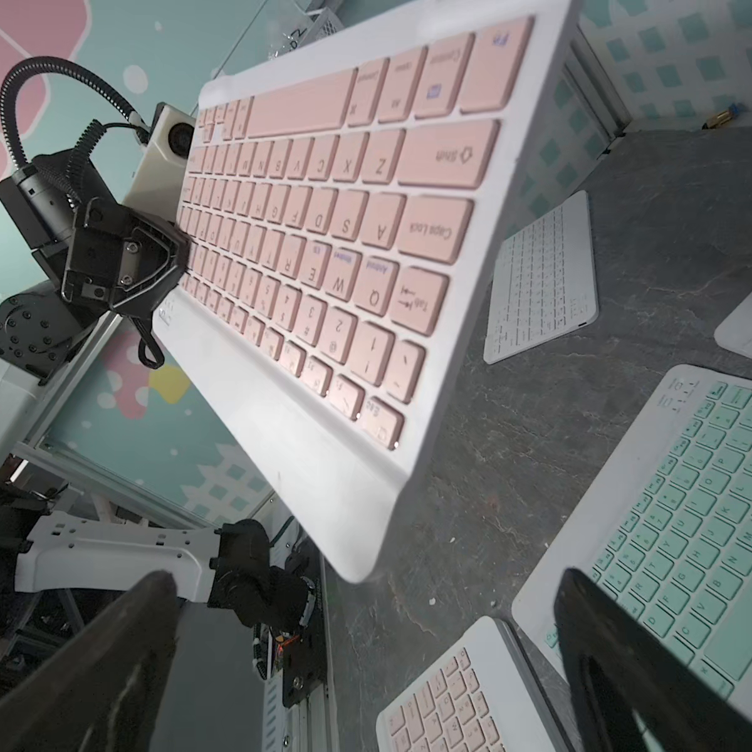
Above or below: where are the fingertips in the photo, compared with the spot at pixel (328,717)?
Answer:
Above
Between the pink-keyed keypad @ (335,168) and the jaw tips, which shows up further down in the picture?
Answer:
The jaw tips
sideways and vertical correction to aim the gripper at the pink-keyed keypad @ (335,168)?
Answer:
12 millimetres to the left, 79 millimetres up
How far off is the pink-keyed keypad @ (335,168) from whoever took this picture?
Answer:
Around 150 millimetres
